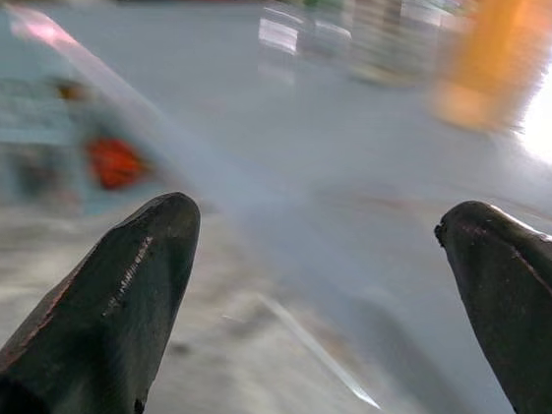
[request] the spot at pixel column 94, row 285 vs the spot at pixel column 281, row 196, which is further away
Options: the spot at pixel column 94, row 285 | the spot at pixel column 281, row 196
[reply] the spot at pixel column 281, row 196
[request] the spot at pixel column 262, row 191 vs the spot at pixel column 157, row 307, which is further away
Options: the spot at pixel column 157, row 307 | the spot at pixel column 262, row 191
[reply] the spot at pixel column 262, row 191
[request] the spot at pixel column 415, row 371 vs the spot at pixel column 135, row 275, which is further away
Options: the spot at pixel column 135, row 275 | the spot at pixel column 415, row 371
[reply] the spot at pixel column 415, row 371
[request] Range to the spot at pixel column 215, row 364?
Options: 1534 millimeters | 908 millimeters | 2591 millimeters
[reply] 908 millimeters
